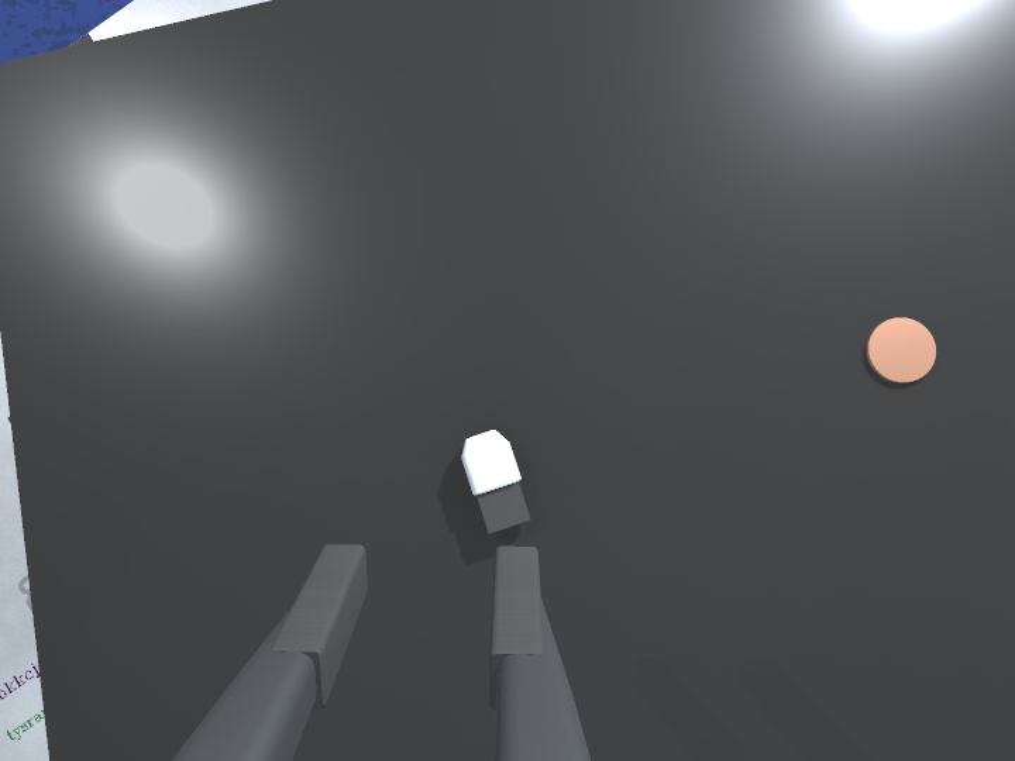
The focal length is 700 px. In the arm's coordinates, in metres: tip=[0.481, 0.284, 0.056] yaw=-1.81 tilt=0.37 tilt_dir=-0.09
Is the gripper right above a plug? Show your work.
Plug: pixel (495, 481)
Spot straight below the gripper: (482, 520)
Error right in the picture ≈ 0.006 m
Error up in the picture ≈ 0.015 m
Picture right, in the arm's axes = (cos(yaw), sin(yaw)) = (cos(-1.81), sin(-1.81)) = (-0.237, -0.972)
Picture up, in the arm's axes = (-sin(yaw), cos(yaw)) = (0.972, -0.237)
Move = error right · picture right + error up · picture up = 0.006 · (-0.237, -0.972) + 0.015 · (0.972, -0.237) = (0.013, -0.009) m
Goal = tip + move = (0.481, 0.284) + (0.013, -0.009) = (0.494, 0.275) m
Length of the move = √(0.013² + (-0.009)²) = 0.016 m
Lined up (within 0.02 m)? 0.016 < 0.02, so yes
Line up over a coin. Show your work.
Coin: pixel (901, 350)
Spot straight below the gripper: (482, 520)
Error right in the picture ≈ 0.154 m
Error up in the picture ≈ 0.063 m
Picture right, in the arm's axes = (cos(yaw), sin(yaw)) = (cos(-1.81), sin(-1.81)) = (-0.237, -0.972)
Picture up, in the arm's axes = (-sin(yaw), cos(yaw)) = (0.972, -0.237)
Move = error right · picture right + error up · picture up = 0.154 · (-0.237, -0.972) + 0.063 · (0.972, -0.237) = (0.025, -0.165) m
Goal = tip + move = (0.481, 0.284) + (0.025, -0.165) = (0.506, 0.119) m
Length of the move = √(0.025² + (-0.165)²) = 0.167 m
Lined up before the move (within 0.02 m)? 0.167 ≥ 0.02, so no
